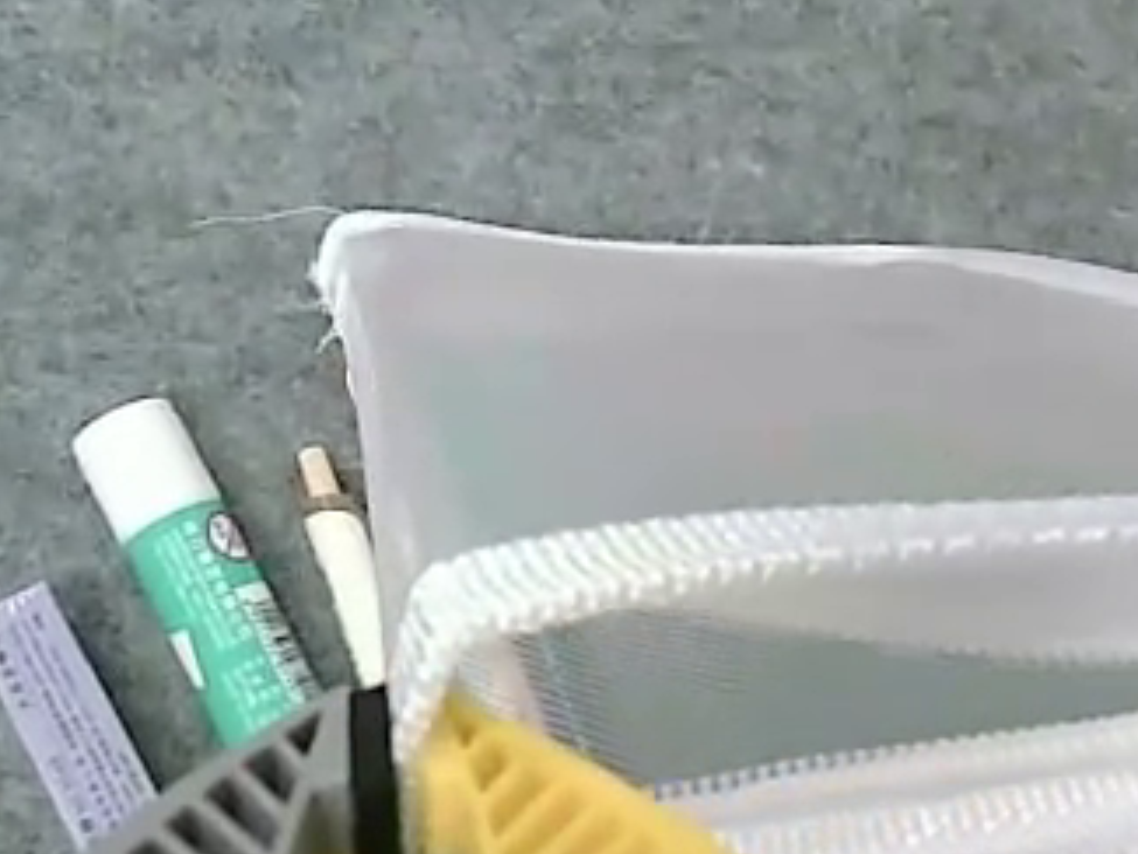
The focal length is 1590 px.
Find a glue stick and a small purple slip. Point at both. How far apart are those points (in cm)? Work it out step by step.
Glue stick: at (201, 586), depth ≈ 27.4 cm
Small purple slip: at (61, 719), depth ≈ 26.5 cm
Offset in the image plane ≈ 3.0 cm
Depth offset = 27.4 - 26.5 = 0.9 cm
Total distance = sqrt(offset in the image plane^2 + depth offset^2) = sqrt(3.0^2 + 0.9^2) = 3.1 cm
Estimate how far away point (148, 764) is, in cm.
28.1
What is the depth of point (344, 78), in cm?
32.9
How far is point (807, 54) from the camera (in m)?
0.36
